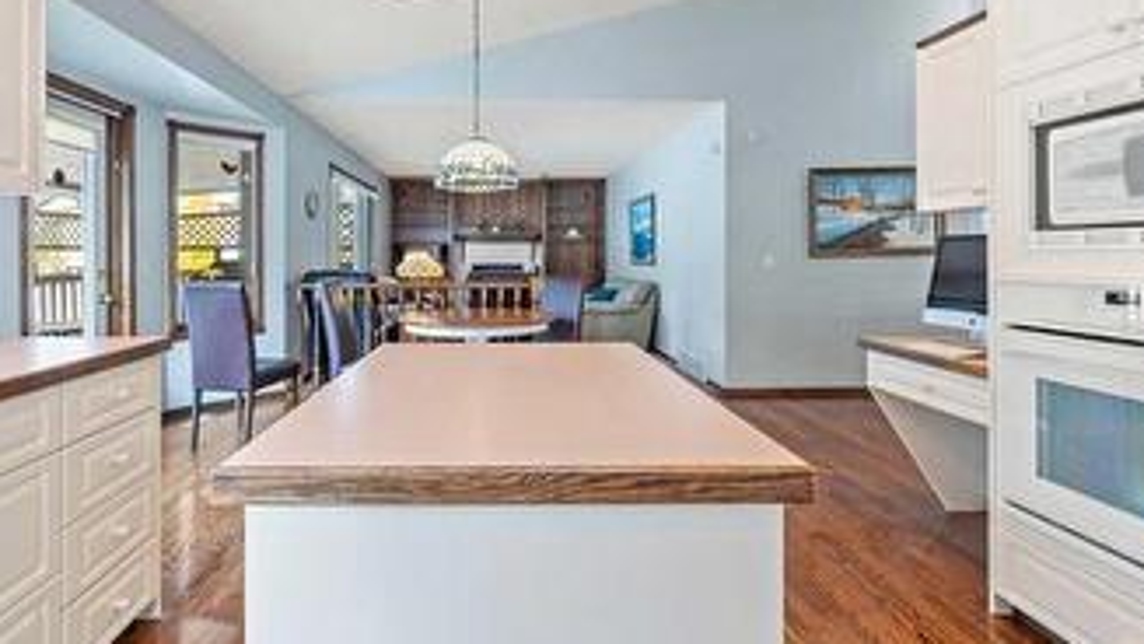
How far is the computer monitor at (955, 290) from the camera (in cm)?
309.2
